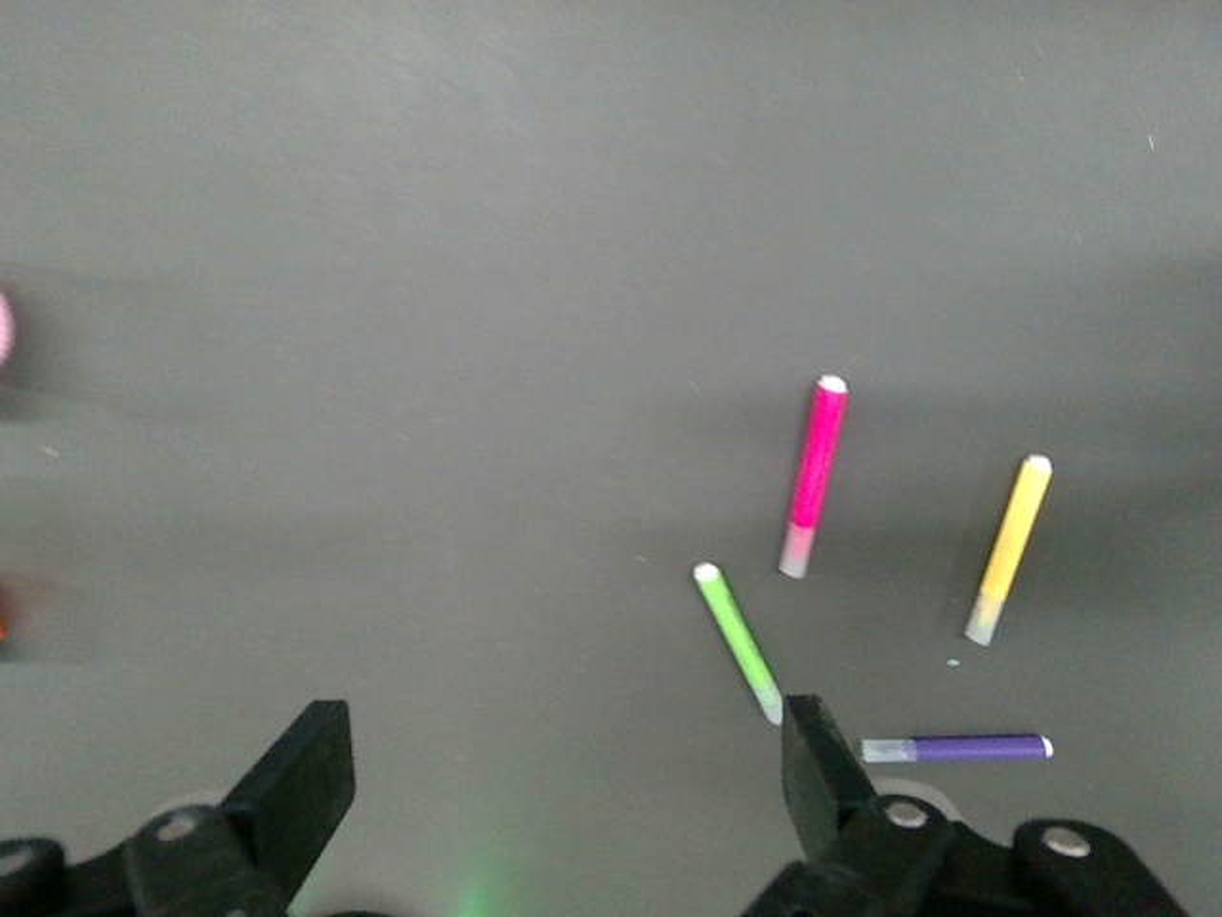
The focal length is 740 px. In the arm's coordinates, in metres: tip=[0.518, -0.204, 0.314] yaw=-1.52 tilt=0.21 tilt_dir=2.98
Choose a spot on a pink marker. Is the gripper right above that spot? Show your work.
Pink marker: pixel (829, 392)
Where the gripper would land: (622, 422)
Error right in the picture ≈ 0.126 m
Error up in the picture ≈ 0.020 m
Picture right, in the arm's axes = (cos(yaw), sin(yaw)) = (cos(-1.52), sin(-1.52)) = (0.051, -0.999)
Picture up, in the arm's axes = (-sin(yaw), cos(yaw)) = (0.999, 0.051)
Move = error right · picture right + error up · picture up = 0.126 · (0.051, -0.999) + 0.020 · (0.999, 0.051) = (0.026, -0.125) m
Target = tip + move = (0.518, -0.204) + (0.026, -0.125) = (0.544, -0.329) m
Length of the move = √(0.026² + (-0.125)²) = 0.128 m
Lined up (within 0.02 m)? 0.128 ≥ 0.02, so no
